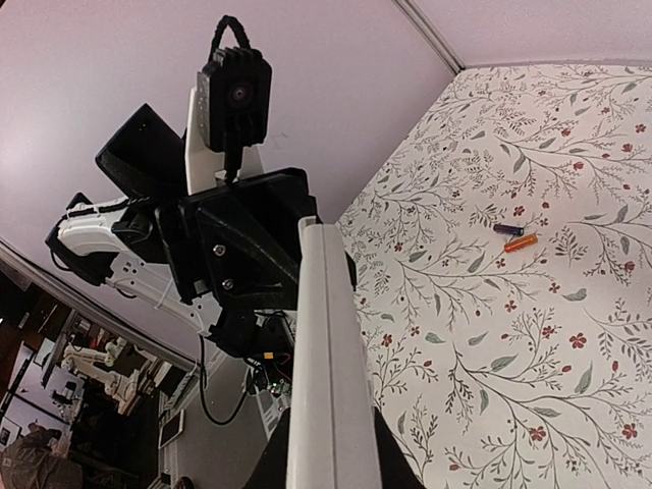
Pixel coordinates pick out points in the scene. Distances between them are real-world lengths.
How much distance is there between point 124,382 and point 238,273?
1.36 m

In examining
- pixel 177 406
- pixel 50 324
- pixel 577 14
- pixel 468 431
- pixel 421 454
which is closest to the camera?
pixel 468 431

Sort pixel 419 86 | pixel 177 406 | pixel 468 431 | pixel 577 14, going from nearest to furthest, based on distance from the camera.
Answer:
pixel 468 431, pixel 577 14, pixel 419 86, pixel 177 406

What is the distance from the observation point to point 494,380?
31.3 cm

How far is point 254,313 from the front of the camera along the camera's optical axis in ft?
1.95

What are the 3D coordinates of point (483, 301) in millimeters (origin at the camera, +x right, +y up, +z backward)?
(185, -69, -381)

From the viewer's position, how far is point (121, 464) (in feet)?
8.67

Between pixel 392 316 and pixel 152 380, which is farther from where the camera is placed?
pixel 152 380

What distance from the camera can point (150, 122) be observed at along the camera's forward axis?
0.22 m

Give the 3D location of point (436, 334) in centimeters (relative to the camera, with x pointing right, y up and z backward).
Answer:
(13.4, -11.3, -40.6)

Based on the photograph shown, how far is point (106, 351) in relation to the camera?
1.10 meters

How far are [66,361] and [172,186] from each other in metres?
1.30

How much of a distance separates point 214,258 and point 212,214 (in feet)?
0.09

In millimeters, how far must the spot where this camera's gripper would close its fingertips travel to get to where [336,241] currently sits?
62

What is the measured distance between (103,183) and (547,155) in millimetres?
797

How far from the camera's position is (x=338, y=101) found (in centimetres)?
73.1

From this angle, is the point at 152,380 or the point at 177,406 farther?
the point at 152,380

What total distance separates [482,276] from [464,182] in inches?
7.28

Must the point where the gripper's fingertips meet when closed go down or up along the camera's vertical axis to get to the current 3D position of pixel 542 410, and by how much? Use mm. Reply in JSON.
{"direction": "down", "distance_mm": 103}

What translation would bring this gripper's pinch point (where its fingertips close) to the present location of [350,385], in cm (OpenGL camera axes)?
(0.4, 2.4, 2.7)

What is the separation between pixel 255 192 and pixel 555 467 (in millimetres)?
328

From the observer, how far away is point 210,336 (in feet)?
1.79

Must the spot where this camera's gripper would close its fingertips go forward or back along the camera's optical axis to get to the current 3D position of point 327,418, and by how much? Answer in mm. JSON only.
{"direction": "back", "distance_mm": 34}

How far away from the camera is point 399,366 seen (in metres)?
0.42

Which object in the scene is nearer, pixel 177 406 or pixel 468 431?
pixel 468 431

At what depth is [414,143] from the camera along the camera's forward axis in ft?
2.32

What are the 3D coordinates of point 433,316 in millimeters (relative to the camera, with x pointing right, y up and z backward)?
(136, -94, -427)
